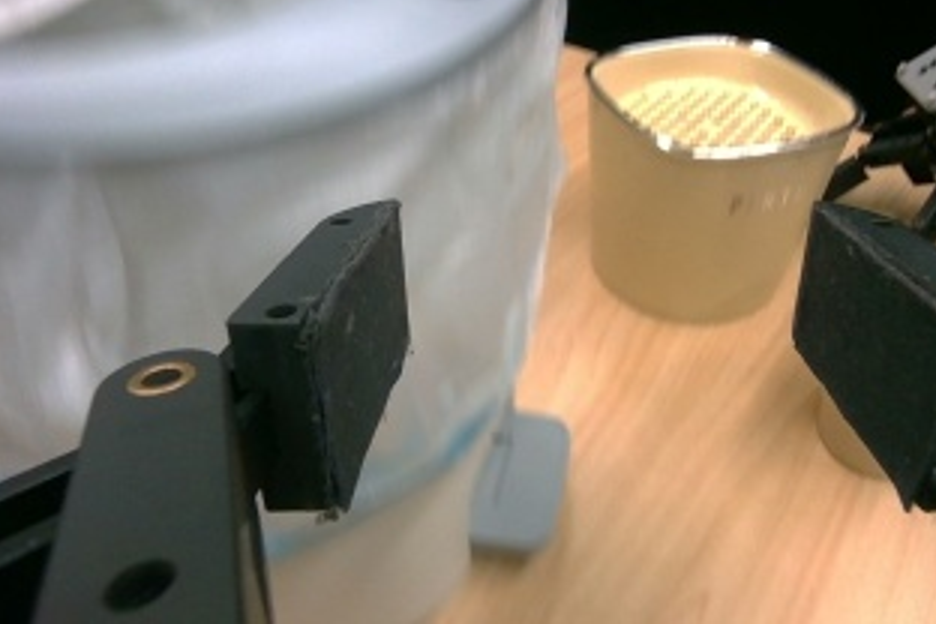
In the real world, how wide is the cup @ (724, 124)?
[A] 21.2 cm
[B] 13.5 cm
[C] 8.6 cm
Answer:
B
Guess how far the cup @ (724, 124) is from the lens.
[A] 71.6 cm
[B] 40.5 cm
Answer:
B
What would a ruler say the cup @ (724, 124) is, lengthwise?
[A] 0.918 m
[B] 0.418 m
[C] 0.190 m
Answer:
C
